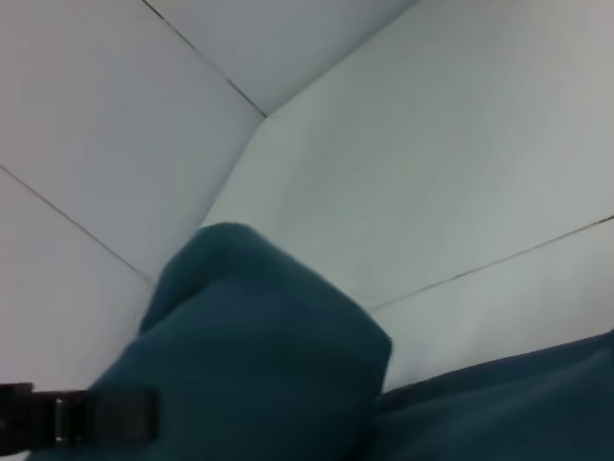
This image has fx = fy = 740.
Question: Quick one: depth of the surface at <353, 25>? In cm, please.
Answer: 109.4 cm.

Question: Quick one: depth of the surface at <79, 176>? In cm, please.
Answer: 106.2 cm.

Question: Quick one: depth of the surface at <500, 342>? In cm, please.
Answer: 42.5 cm.

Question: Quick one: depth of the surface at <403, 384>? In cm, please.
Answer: 46.9 cm.

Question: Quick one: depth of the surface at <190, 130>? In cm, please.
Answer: 121.4 cm.

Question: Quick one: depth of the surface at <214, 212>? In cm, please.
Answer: 116.2 cm.

